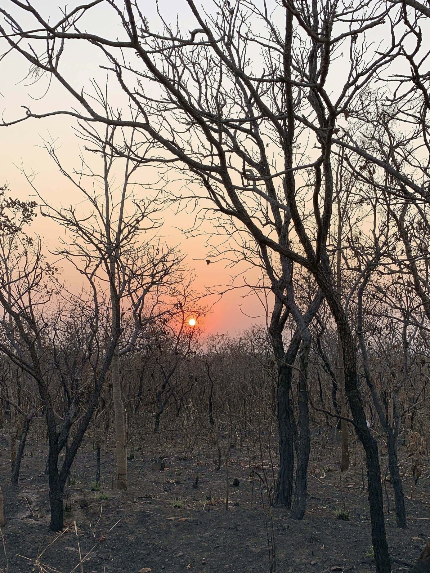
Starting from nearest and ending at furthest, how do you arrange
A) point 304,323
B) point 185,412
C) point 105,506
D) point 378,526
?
point 378,526, point 304,323, point 105,506, point 185,412

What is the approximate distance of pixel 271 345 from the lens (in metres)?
7.36

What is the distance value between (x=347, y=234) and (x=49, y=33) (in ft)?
17.8

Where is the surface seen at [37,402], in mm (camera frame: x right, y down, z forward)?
(-4227, 2786, 12321)

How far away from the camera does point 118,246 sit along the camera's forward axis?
24.7 ft

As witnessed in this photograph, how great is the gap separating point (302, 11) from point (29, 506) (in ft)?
20.7

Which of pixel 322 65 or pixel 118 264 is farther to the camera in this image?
pixel 118 264

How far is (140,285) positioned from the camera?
27.1 ft

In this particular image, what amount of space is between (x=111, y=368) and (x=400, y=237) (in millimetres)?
5966

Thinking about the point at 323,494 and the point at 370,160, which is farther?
the point at 323,494

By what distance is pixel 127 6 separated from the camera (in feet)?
8.99

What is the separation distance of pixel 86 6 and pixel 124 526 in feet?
19.9

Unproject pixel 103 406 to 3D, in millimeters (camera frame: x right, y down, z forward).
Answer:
(-2530, 2728, 11713)

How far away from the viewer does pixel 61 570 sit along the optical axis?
17.6 feet

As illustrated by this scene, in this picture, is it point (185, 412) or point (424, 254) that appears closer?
point (424, 254)

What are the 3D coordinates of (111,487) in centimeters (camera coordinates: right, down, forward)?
(-175, 340, 862)

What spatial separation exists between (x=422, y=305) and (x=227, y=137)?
2795 millimetres

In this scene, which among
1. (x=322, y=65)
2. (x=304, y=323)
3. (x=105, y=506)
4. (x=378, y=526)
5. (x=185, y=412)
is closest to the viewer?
(x=322, y=65)

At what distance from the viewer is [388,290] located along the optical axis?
5265 mm

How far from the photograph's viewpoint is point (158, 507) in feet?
25.2

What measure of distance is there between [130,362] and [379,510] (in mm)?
11331

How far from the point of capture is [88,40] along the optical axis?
3.03 meters

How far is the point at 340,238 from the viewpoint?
7.85 metres
